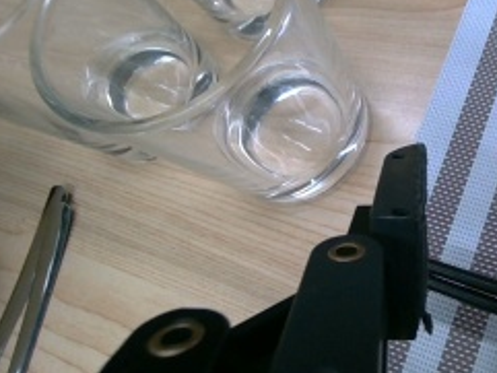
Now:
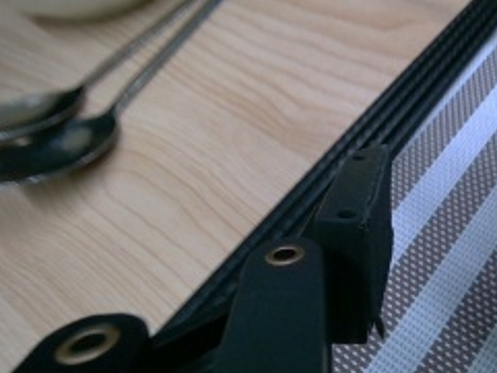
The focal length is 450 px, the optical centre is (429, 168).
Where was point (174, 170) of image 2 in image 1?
out of view
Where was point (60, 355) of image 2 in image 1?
on the gripper
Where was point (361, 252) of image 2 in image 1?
on the gripper
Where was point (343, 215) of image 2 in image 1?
on the gripper
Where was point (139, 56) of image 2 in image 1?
out of view
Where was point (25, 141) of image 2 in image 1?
out of view
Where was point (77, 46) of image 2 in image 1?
out of view
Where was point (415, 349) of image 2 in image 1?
out of view
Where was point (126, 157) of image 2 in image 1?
out of view
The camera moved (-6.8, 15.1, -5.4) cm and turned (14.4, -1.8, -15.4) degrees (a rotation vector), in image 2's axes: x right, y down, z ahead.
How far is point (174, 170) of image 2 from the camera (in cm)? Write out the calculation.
Match in image 1: out of view, so can't triangulate
Depth by eye ≈ 16.5 cm
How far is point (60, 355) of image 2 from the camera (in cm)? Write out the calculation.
Match in image 1: it moves with the camera, so can't triangulate
Depth by eye ≈ 5.3 cm
